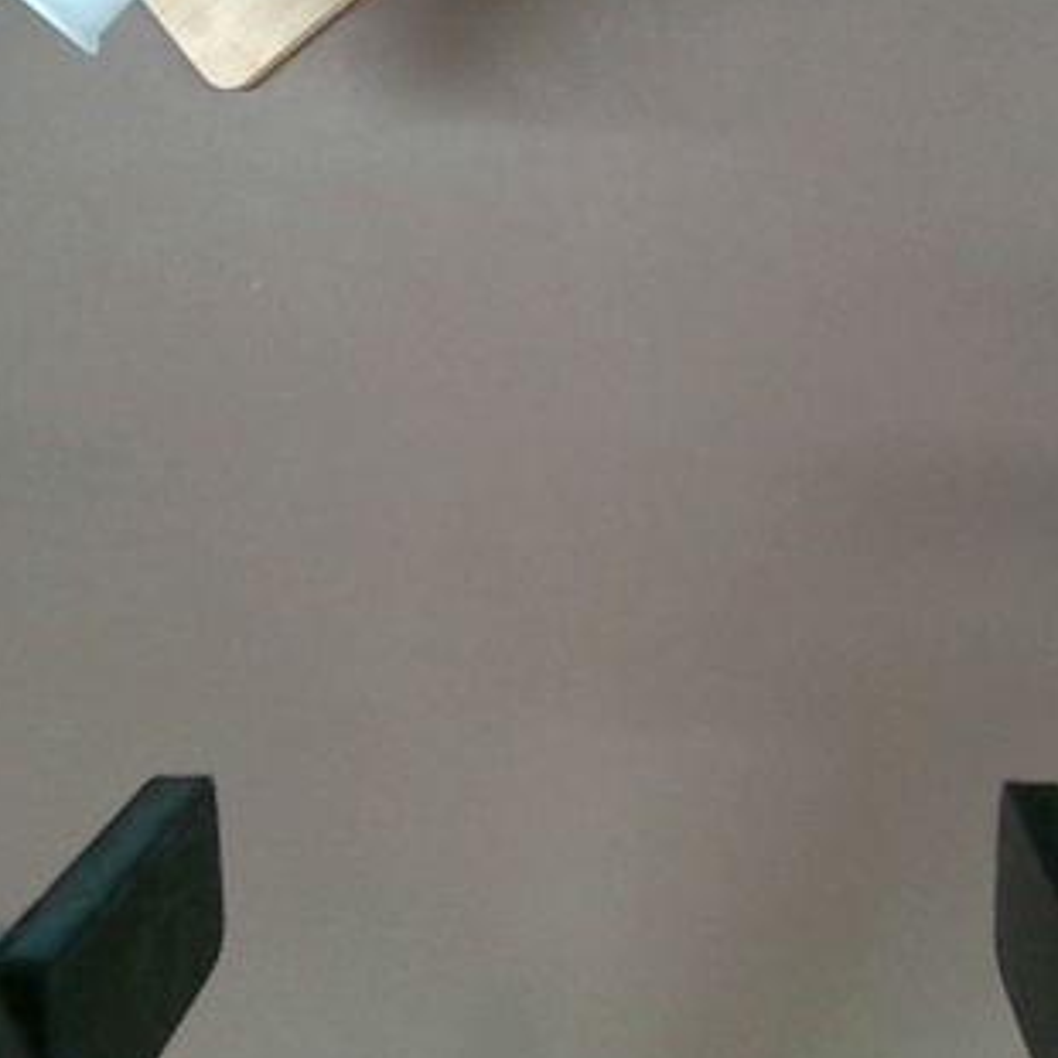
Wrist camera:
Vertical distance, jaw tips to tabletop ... 46.4 cm.
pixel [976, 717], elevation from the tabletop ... 0.0 cm.
